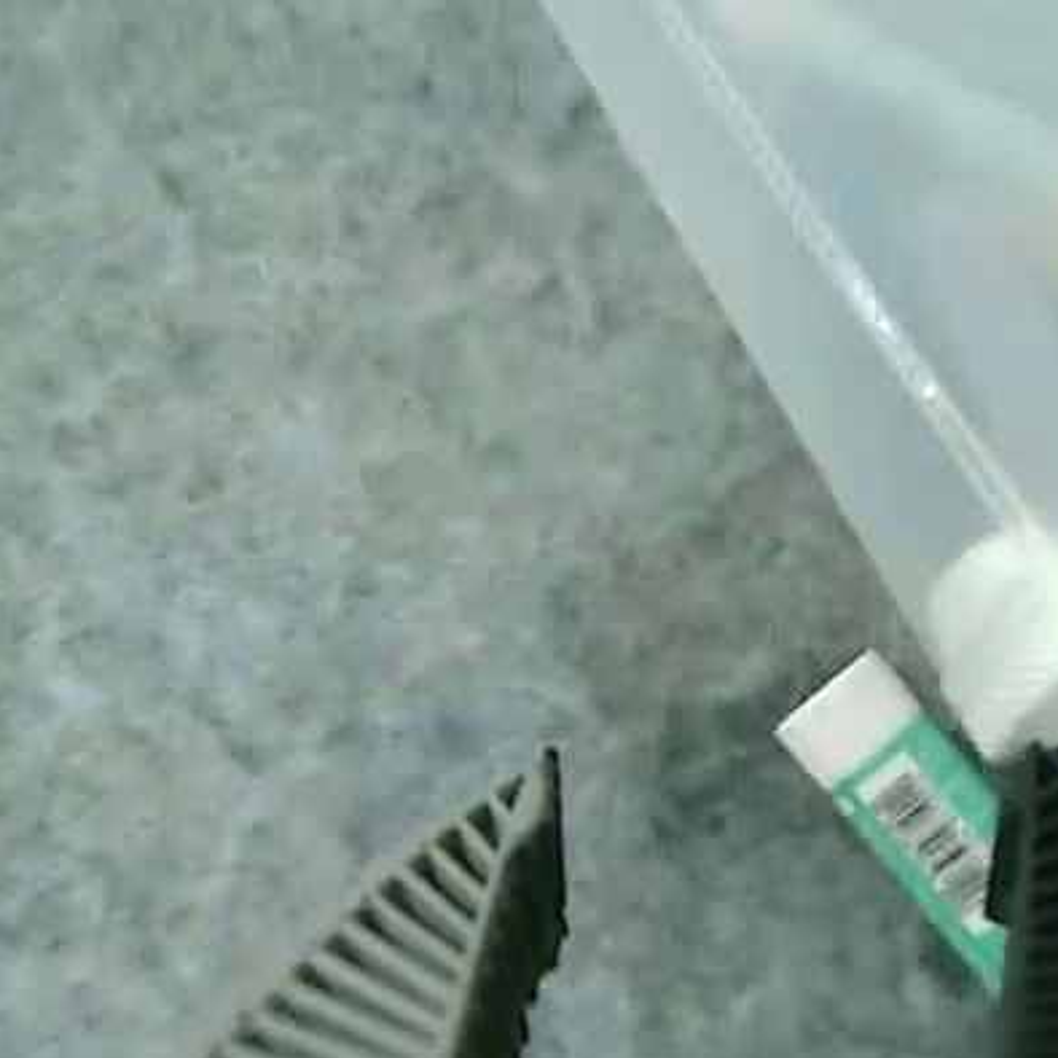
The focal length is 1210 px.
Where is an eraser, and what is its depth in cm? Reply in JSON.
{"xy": [892, 793], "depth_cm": 17.6}
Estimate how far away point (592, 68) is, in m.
0.21
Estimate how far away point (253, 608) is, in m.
0.19
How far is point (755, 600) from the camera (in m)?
0.19
